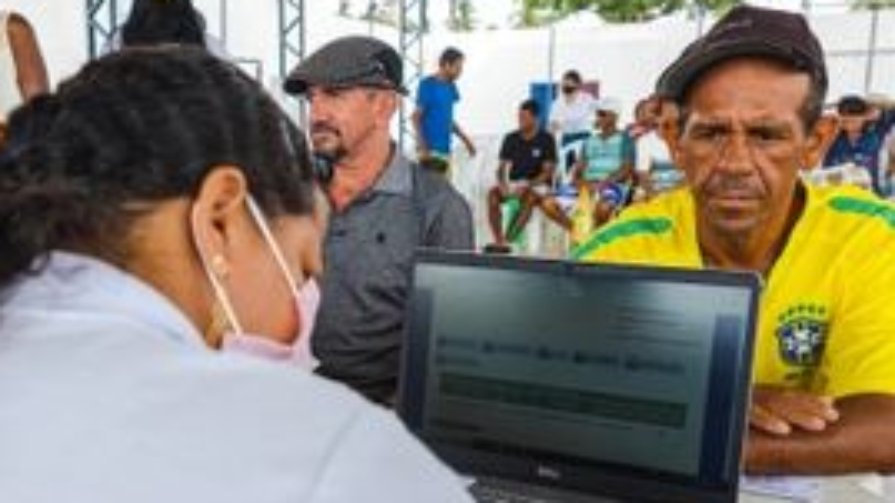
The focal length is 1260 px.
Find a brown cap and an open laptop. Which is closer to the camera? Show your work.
Brown cap: at (746, 44), depth ≈ 141.0 cm
Open laptop: at (583, 404), depth ≈ 120.5 cm
Compare the depths: 120.5 < 141.0
Closer: open laptop
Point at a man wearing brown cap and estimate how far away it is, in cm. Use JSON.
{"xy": [793, 248], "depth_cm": 145.7}
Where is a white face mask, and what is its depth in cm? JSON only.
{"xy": [301, 304], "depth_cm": 93.0}
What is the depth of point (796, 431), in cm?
131.8
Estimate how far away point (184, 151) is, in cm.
80.7
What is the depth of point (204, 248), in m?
0.814
